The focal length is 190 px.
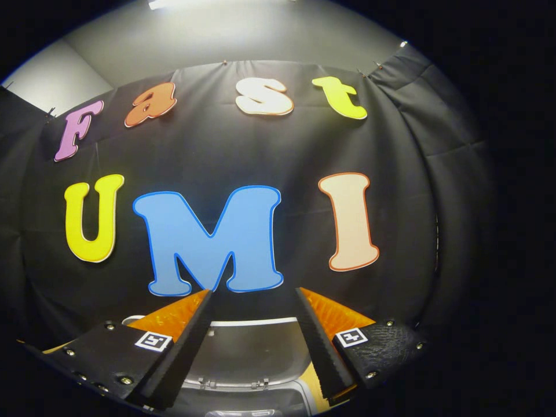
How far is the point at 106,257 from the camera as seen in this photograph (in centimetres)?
31.6

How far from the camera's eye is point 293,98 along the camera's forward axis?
514 millimetres

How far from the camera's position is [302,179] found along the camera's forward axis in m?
0.46

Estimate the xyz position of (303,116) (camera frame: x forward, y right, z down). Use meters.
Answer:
(0.503, 0.088, -0.318)

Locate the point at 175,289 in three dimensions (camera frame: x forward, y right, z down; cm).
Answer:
(34.5, -23.4, 21.8)

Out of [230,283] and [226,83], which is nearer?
[230,283]

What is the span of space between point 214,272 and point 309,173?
0.36 meters

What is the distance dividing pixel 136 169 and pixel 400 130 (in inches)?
37.52

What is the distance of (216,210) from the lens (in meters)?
0.40

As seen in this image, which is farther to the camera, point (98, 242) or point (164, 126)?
point (164, 126)

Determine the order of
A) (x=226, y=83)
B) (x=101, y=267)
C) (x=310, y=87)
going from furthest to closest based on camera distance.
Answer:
1. (x=310, y=87)
2. (x=226, y=83)
3. (x=101, y=267)

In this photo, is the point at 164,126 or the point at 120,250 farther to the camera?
the point at 164,126

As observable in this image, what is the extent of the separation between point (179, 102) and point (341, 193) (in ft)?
1.91

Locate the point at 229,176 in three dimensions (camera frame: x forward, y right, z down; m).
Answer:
(0.422, -0.114, -0.087)

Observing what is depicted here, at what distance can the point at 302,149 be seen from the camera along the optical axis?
0.48 m

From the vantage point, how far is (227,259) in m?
0.38

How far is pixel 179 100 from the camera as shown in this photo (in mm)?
437

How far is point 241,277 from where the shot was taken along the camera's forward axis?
0.38 metres

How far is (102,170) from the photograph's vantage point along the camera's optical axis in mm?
349

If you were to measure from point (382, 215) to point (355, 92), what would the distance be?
581 mm

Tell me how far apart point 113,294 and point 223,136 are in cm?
59.1

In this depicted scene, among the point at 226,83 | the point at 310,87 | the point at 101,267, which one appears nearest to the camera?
the point at 101,267

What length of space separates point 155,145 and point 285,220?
41.9 centimetres
